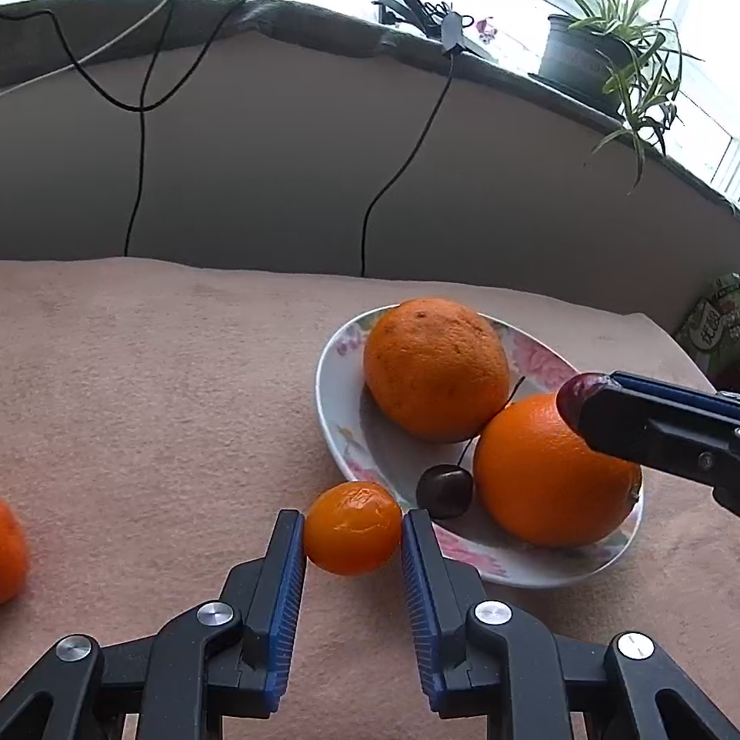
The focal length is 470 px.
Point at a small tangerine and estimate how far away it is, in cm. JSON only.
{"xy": [352, 528], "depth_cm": 11.1}
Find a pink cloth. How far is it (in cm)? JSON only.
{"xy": [118, 385], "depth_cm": 21.2}
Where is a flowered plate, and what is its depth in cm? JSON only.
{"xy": [518, 569], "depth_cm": 16.6}
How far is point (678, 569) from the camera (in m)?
0.21
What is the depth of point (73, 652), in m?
0.06
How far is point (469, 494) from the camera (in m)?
0.19
